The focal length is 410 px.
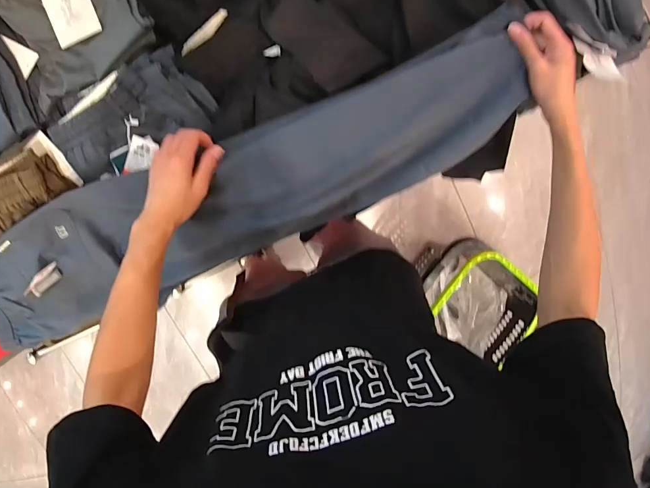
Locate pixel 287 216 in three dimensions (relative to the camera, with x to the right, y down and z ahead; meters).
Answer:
(-0.050, -0.036, 0.538)

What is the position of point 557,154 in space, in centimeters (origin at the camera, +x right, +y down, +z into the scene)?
(27.4, -9.7, 40.5)

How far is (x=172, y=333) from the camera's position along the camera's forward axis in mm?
1468

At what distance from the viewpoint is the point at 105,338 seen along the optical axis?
378mm

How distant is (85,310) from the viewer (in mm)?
559

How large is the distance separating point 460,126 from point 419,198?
0.923 m

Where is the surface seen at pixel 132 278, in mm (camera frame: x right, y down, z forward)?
(-213, 41, 414)

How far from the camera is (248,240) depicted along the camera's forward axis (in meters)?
0.563

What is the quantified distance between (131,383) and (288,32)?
47.9cm

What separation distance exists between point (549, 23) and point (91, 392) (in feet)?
2.116

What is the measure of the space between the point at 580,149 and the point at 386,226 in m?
1.057

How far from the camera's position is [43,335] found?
0.556 meters

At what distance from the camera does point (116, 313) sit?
1.295ft

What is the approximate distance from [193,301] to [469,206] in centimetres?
108.9

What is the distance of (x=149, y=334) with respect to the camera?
416 millimetres

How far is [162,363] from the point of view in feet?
4.791

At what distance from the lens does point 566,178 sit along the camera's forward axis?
0.392 m

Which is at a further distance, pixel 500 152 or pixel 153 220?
pixel 500 152

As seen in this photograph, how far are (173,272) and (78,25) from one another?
0.446 meters
